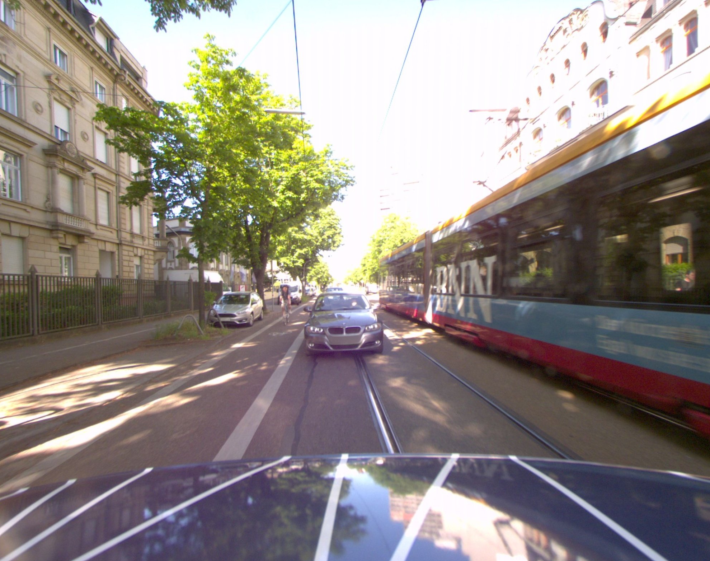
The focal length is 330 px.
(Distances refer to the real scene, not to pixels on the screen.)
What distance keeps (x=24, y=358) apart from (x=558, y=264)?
11.3m

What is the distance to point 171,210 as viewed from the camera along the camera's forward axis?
35.4 feet

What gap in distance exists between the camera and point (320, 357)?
6.58 meters

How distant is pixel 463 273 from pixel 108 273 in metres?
23.3

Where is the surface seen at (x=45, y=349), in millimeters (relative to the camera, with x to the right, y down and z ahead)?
(-8632, 1919, 8809)

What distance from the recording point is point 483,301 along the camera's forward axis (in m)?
6.60

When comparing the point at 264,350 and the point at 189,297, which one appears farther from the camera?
the point at 189,297

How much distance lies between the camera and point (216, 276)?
89.3 feet

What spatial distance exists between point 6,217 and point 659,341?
21.5 m

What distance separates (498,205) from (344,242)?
39.0 meters

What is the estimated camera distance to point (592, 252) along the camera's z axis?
22.9 ft

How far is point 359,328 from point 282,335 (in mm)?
5854

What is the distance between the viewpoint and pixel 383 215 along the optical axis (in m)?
64.4

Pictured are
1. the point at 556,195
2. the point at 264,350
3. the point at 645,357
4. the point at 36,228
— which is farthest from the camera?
the point at 36,228

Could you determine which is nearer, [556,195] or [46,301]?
[556,195]

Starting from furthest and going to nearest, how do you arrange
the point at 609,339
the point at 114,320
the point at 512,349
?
the point at 114,320
the point at 512,349
the point at 609,339

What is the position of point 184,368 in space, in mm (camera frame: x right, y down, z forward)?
(-3864, 2010, 7258)

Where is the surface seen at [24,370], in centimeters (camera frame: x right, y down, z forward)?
(-683, 186, 650)

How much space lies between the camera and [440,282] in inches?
370

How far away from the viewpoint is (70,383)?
598 cm

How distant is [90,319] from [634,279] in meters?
14.9

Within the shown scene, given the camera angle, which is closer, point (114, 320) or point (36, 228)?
point (114, 320)

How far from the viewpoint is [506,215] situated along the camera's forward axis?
5681mm
